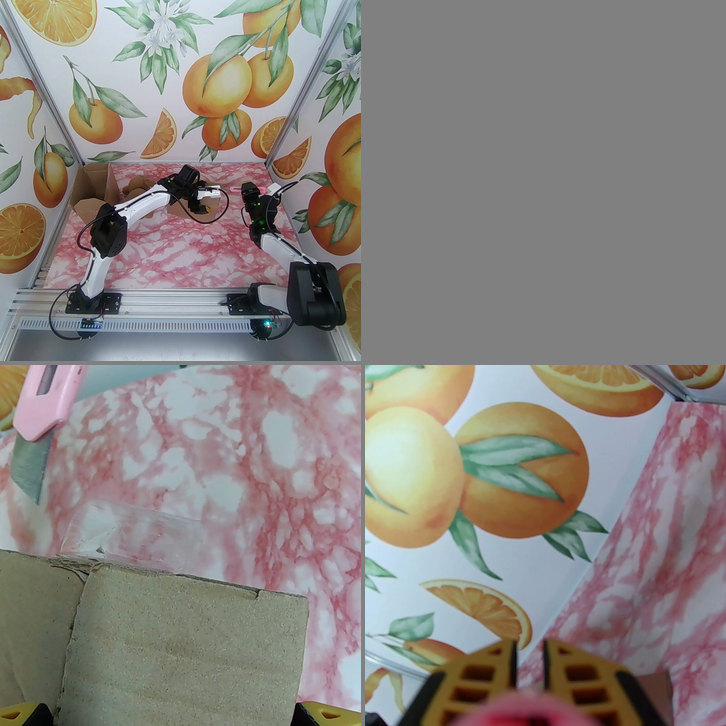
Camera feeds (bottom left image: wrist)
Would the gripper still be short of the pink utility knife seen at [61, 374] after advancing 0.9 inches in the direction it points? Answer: yes
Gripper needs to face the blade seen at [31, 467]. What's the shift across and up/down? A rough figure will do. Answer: left: 2 inches, up: 3 inches
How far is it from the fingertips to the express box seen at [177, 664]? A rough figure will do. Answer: approximately 1 inch
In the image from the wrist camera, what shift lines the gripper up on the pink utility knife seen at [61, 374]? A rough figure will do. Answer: left: 1 inch, up: 4 inches
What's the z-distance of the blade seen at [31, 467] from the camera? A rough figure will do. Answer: approximately 4 inches
